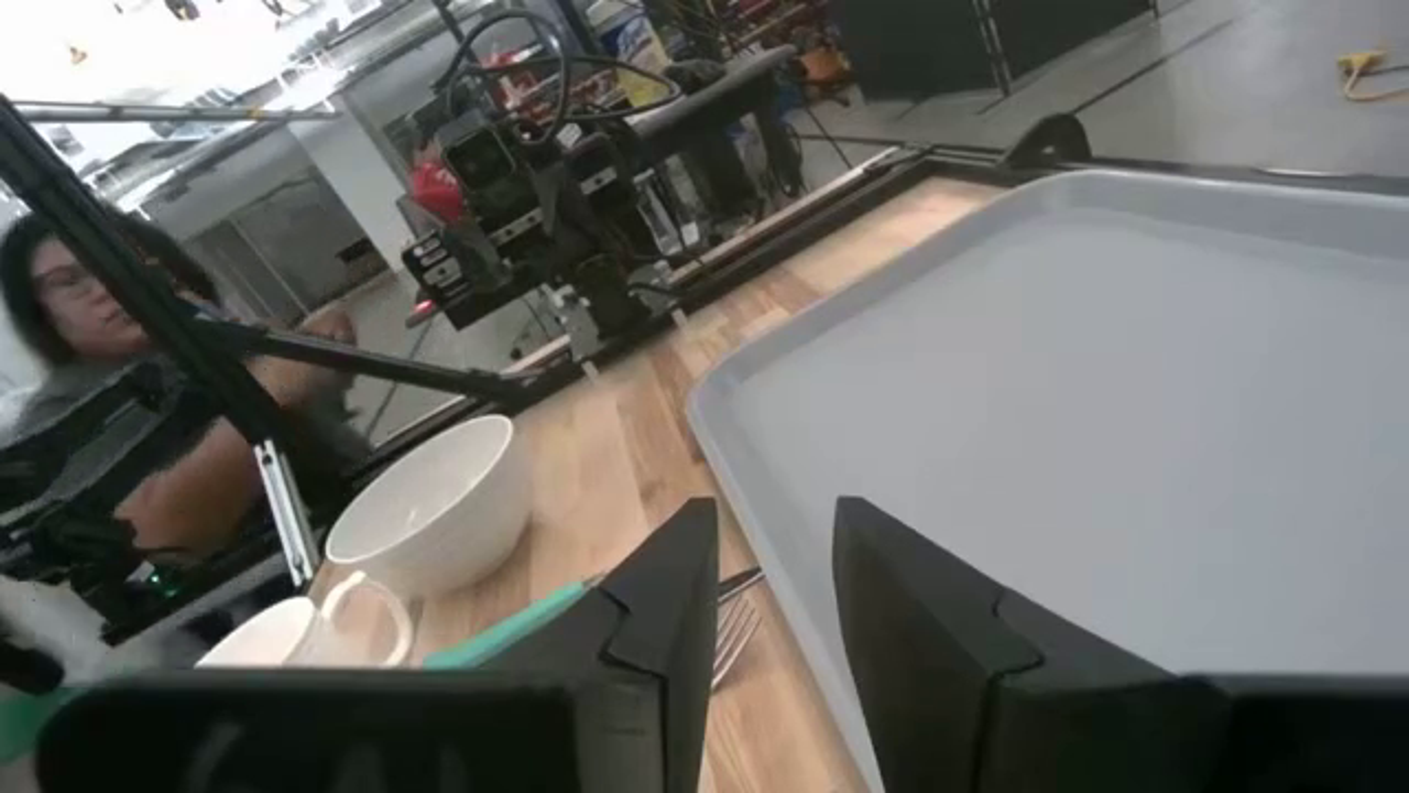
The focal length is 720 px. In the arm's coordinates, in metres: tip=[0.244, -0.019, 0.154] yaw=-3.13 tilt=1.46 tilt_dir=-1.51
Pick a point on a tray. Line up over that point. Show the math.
Tray: pixel (1108, 397)
Going straight down, the gripper lands: below the picture
Gap right in the picture ~ 0.132 m
Gap up in the picture ~ 0.226 m
Picture right, in the arm's axes = (cos(yaw), sin(yaw)) = (cos(-3.13), sin(-3.13)) = (-1.000, -0.012)
Picture up, in the arm's axes = (-sin(yaw), cos(yaw)) = (0.012, -1.000)
Move = gap right * picture right + gap up * picture up = 0.132 * (-1.000, -0.012) + 0.226 * (0.012, -1.000) = (-0.129, -0.228) m
Target = tip + move = (0.244, -0.019) + (-0.129, -0.228) = (0.115, -0.247) m
Distance to move = sqrt((-0.129)**2 + (-0.228)**2) = 0.262 m
Lined up before moving (within 0.02 m)? 0.262 >= 0.02, so no
